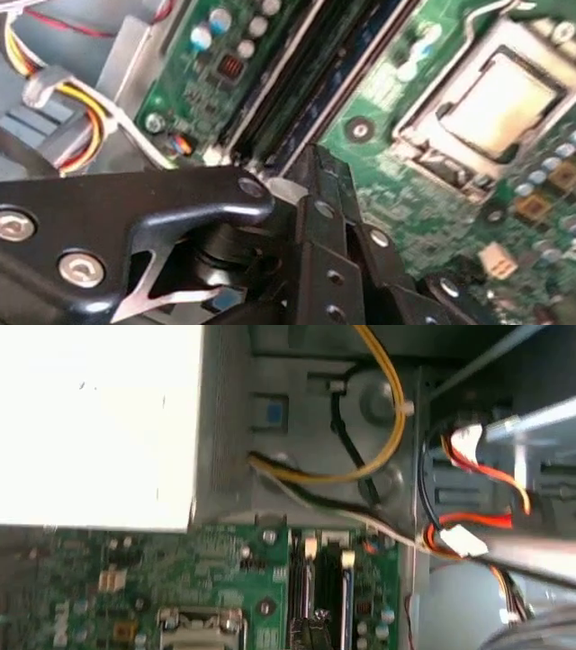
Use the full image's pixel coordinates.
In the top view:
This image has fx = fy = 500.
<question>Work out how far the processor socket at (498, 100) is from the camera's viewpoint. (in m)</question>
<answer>The depth is 0.193 m.</answer>
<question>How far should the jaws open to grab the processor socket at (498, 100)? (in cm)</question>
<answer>Roughly 6.7 cm.</answer>
